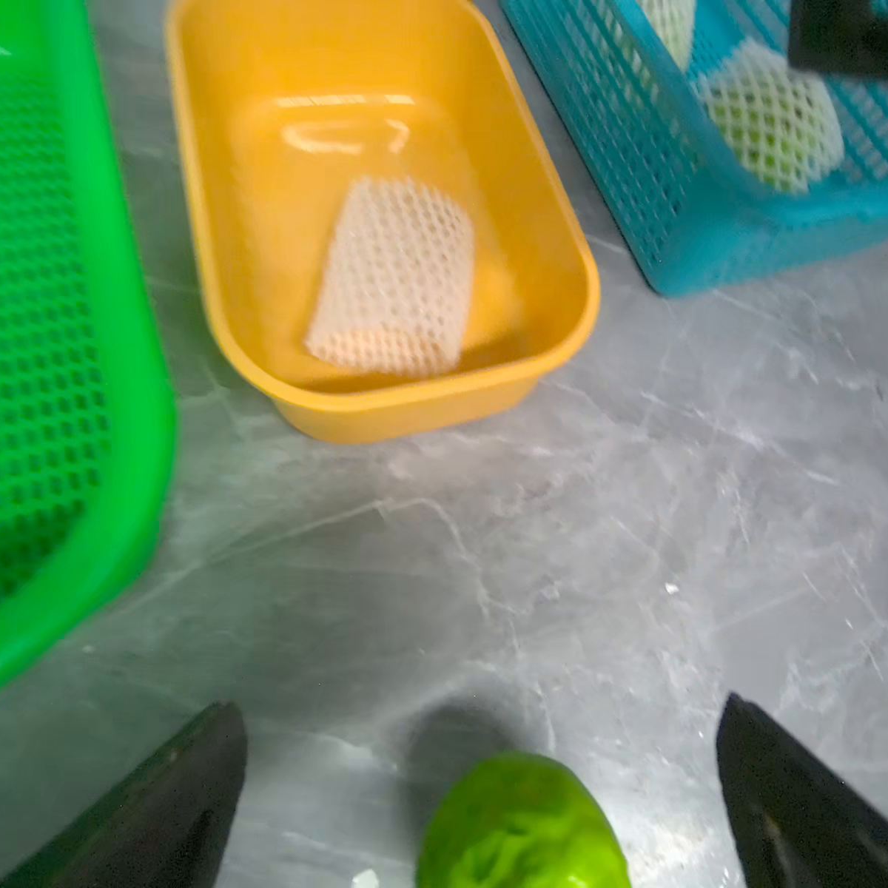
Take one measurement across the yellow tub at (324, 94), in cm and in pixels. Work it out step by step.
Actual span ~ 15.7 cm
Edges: (194, 233), (557, 176)
Span in pixels = sqrt((557 - 194)**2 + (233 - 176)**2) = 367 px
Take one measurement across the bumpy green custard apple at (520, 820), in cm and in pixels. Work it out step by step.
Actual span ~ 5.3 cm
Edges: (432, 820), (607, 820)
Span in pixels = 607 - 432 = 175 px
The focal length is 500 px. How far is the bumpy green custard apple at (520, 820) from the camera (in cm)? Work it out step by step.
Distance from the camera = focal length * actual span / span in pixels = 500 * 5.3 / 175 = 15.1 cm
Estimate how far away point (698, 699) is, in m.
0.227
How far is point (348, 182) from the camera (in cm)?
29.3
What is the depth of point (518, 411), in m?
0.263
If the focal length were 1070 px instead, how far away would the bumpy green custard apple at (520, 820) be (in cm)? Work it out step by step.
Distance from the camera = focal length * actual span / span in pixels = 1070 * 5.3 / 175 = 32.4 cm
